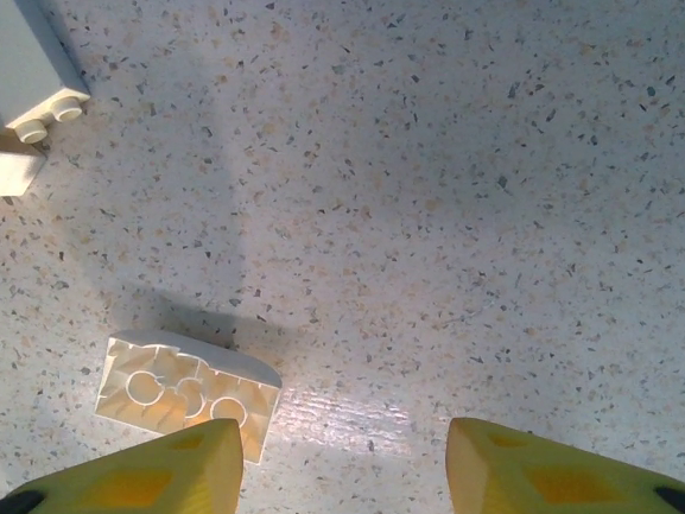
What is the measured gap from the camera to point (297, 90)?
0.556 ft

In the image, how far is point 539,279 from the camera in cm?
17.5

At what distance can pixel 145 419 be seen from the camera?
0.166 m

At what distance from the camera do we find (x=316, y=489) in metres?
0.191

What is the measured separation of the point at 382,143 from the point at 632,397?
0.138 metres

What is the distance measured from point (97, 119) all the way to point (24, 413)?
0.127 meters

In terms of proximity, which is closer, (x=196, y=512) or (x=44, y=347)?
(x=196, y=512)

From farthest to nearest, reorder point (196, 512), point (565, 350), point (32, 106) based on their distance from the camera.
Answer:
1. point (565, 350)
2. point (32, 106)
3. point (196, 512)

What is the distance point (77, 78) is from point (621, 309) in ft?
0.719

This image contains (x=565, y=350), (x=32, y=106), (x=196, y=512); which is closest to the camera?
(x=196, y=512)

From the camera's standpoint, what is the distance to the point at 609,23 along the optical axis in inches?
6.38

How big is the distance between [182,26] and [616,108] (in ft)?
0.518

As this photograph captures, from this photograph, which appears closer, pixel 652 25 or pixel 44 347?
pixel 652 25

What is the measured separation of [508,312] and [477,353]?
20mm

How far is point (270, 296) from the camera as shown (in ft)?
0.592

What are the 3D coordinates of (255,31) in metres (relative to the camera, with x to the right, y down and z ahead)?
(-0.031, -0.081, 0.167)

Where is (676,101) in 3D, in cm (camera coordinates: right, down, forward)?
(11.7, -5.5, 16.5)

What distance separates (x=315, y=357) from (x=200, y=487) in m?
0.117

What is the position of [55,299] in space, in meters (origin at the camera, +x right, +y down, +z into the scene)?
(-0.116, 0.017, 0.184)

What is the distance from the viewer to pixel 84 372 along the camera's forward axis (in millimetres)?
188

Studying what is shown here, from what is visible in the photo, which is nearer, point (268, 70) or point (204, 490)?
point (204, 490)

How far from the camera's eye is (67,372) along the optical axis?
189mm

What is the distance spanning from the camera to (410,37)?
0.543 ft
